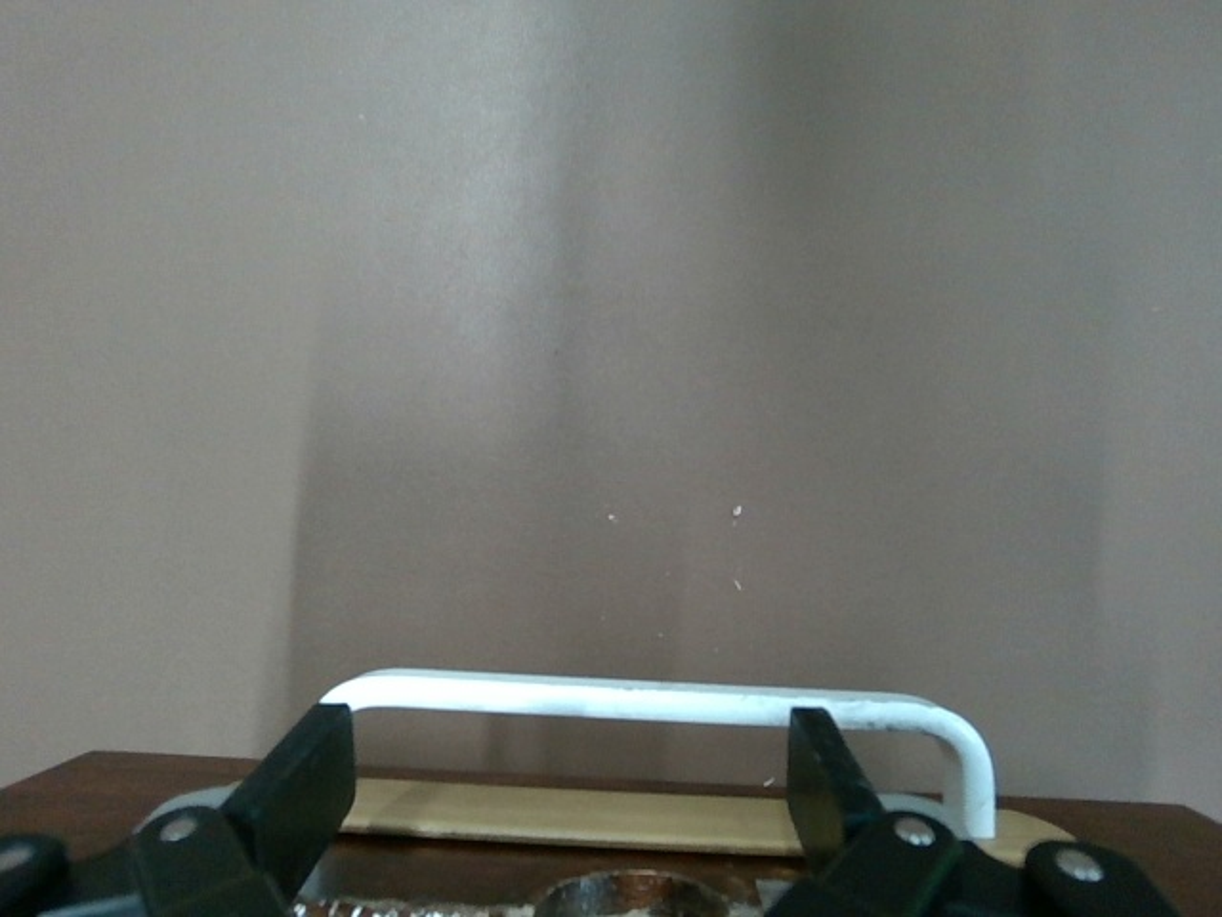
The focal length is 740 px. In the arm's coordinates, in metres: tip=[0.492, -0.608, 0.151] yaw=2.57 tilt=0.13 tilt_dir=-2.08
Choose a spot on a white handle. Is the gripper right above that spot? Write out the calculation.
White handle: pixel (392, 688)
Going straight down, the gripper lands at: (598, 625)
Offset right in the image ≈ -0.043 m
Offset up in the image ≈ 0.011 m, after correcting for the viewing angle (in raw pixels, the point is below the landing spot)
Image right, in the arm's axes = (cos(yaw), sin(yaw)) = (cos(2.57), sin(2.57)) = (-0.841, 0.541)
Image up, in the arm's axes = (-sin(yaw), cos(yaw)) = (-0.541, -0.841)
Move = offset right × image right + offset up × image up = -0.043 × (-0.841, 0.541) + 0.011 × (-0.541, -0.841) = (0.030, -0.033) m
Goal = tip + move = (0.492, -0.608) + (0.030, -0.033) = (0.522, -0.641) m
Length of the move = √(0.030² + (-0.033)²) = 0.045 m
Lined up (within 0.02 m)? 0.045 ≥ 0.02, so no
